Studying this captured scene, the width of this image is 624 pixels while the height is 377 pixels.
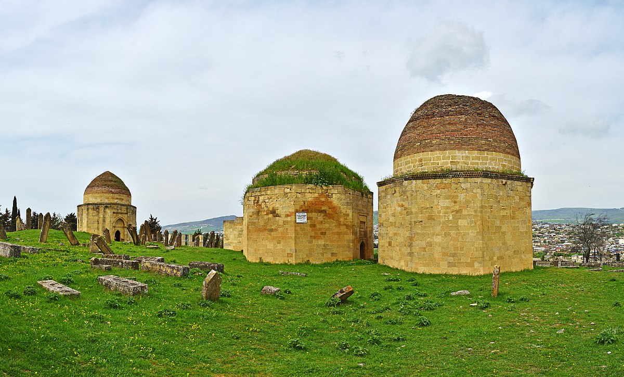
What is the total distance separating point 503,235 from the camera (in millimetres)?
17781

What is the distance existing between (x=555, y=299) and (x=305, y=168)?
14.2 metres

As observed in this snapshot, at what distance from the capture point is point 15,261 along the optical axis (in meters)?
13.9

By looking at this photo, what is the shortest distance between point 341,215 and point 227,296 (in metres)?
11.7

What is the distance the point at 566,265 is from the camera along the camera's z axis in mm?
25688

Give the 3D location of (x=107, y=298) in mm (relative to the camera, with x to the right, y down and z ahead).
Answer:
(-4819, 2578, 10047)

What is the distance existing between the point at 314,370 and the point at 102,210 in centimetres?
3710

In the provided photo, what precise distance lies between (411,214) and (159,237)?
28051 millimetres

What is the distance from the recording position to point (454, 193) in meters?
17.5

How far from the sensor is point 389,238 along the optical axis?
64.7ft

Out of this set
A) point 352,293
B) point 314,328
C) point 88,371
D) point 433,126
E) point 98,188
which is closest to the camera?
point 88,371

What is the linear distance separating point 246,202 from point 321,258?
215 inches

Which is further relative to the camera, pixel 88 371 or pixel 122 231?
pixel 122 231

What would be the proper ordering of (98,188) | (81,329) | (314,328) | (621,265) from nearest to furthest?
1. (81,329)
2. (314,328)
3. (621,265)
4. (98,188)

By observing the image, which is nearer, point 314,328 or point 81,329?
point 81,329

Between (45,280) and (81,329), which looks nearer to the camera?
(81,329)

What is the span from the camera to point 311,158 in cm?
2566

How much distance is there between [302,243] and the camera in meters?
21.8

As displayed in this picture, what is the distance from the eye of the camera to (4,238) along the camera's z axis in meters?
23.2

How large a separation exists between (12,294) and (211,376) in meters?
5.14

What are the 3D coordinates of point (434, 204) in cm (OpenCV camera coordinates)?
(513, 68, 1778)

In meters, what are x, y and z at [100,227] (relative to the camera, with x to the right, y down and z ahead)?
(-19.39, 3.54, 39.03)

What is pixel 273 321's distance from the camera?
10.3m
